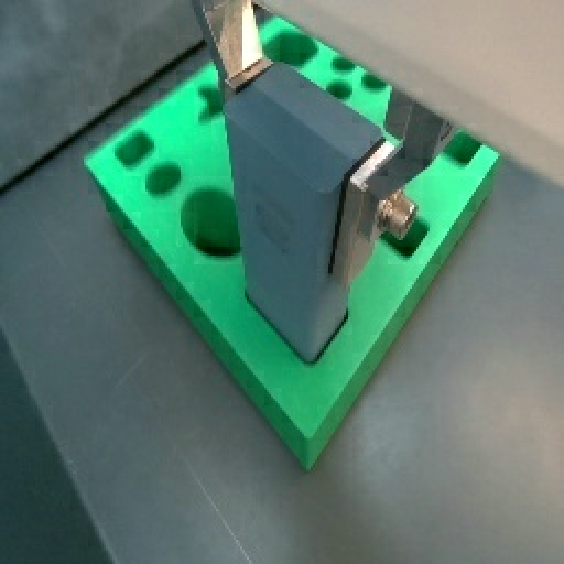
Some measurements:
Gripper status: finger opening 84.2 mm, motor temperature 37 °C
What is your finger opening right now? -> 84.2 mm
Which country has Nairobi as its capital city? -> Kenya
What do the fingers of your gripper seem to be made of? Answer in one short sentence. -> They seem to be made of metal.
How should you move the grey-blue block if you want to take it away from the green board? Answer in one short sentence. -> Keep a firm grip and lift it straight up until it is clear of the board before moving it sideways.
Could you work out the distance between the green board at <243, 375> and point <100, 457>? Round it. -> About 4 inches
Need the closer of the green board at <243, 375> and point <120, 380> to the camera. -> The green board at <243, 375>
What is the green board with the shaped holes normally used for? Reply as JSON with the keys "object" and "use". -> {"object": "green board with shaped holes", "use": "holding or fitting pieces into matching holes"}
